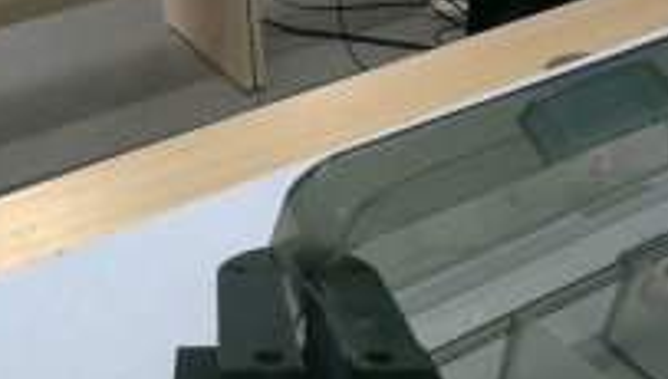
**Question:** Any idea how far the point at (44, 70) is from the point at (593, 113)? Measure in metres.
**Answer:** 2.15 meters.

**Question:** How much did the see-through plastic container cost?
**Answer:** The photo can't tell me what the container cost.

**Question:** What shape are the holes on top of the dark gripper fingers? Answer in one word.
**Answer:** Round

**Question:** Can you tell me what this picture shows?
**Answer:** A dark two-fingered gripper is at the rounded corner of a clear, greyish plastic container with dividers, on a white surface with a light wooden edge, with cables on the grey floor beyond.

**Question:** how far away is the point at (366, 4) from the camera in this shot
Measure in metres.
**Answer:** 2.26 meters.

